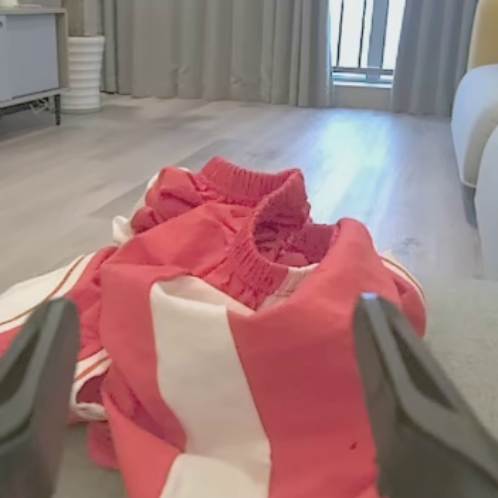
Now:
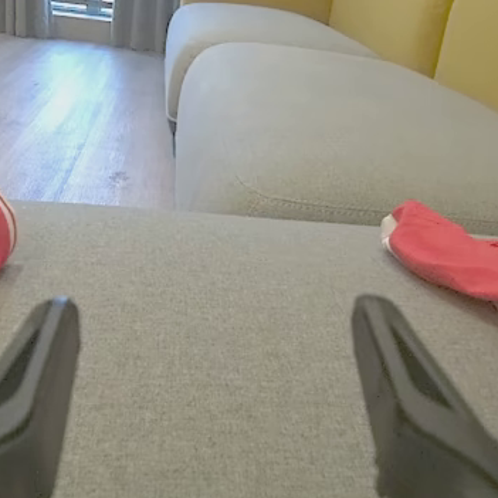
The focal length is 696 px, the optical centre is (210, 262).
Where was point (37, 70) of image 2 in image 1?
[320, 138]
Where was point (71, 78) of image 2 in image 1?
[353, 145]
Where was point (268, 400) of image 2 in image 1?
out of view
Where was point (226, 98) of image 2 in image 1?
out of view
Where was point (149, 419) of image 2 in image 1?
out of view
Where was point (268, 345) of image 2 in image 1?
out of view
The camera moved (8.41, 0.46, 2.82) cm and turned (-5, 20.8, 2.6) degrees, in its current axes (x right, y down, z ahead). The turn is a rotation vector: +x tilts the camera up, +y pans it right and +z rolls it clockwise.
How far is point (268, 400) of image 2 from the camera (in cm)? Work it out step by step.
Match in image 1: out of view, so can't triangulate
Depth ~ 29.8 cm
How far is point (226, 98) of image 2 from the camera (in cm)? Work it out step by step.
Match in image 1: out of view, so can't triangulate
Depth ~ 108.7 cm
